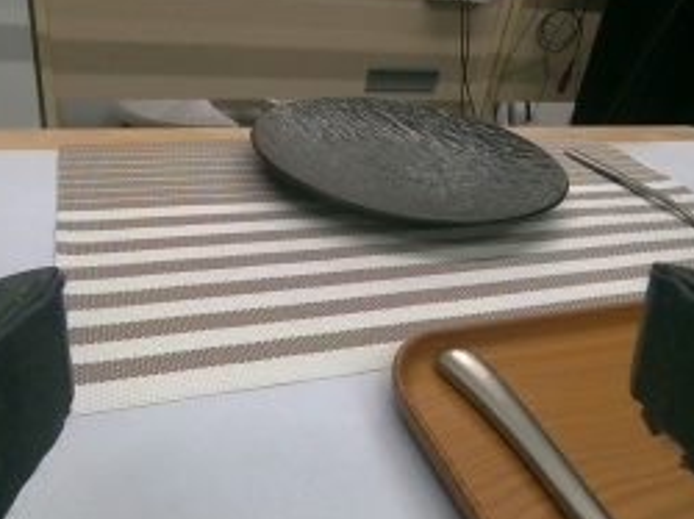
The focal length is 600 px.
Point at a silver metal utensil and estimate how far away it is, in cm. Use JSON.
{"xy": [470, 376], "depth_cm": 23.1}
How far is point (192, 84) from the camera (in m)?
1.448
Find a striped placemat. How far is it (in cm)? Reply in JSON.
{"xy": [248, 287], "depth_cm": 28.2}
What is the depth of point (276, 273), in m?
0.294
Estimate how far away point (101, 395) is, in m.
0.214
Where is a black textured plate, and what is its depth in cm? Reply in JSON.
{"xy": [406, 162], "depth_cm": 41.8}
